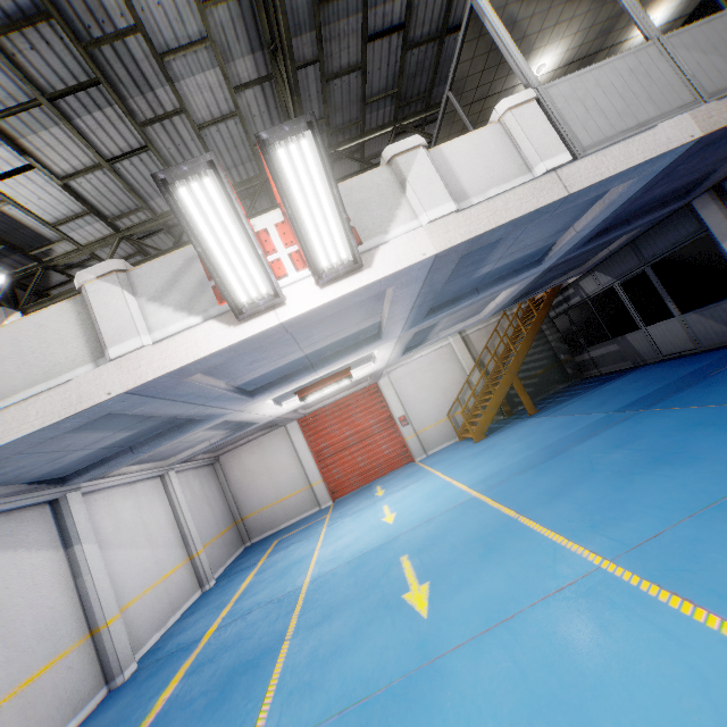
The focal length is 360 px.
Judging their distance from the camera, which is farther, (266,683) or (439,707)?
(266,683)

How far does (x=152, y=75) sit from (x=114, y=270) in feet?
14.2

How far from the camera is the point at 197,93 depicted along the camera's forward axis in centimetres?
682

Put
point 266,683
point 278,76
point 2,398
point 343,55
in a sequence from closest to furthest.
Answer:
point 2,398 < point 266,683 < point 278,76 < point 343,55

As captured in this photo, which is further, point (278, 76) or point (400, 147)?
point (278, 76)

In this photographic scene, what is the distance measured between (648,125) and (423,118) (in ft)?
21.0

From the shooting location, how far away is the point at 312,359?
24.6ft

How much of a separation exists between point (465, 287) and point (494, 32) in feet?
13.1

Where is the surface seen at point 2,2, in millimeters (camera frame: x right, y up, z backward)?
(-4674, 4674, -4711)

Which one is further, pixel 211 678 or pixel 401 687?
pixel 211 678

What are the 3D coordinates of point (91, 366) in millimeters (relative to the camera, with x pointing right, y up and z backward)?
(-3190, -33, -4262)

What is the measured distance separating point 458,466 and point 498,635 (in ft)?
25.3

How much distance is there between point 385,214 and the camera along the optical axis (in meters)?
4.60

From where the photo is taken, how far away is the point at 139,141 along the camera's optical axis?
7160 mm

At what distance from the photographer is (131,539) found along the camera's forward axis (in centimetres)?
881

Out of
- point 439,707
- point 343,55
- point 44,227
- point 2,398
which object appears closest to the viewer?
point 439,707

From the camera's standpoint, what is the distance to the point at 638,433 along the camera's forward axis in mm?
6695

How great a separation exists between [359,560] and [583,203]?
24.5ft

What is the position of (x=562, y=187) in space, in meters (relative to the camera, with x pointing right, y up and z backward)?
(2.56, 2.25, -4.66)

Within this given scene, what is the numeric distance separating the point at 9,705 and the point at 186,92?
10116mm

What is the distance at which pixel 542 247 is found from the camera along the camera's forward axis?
24.1 feet

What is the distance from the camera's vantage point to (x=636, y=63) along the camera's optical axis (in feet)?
16.7

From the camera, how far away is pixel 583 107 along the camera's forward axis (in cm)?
493
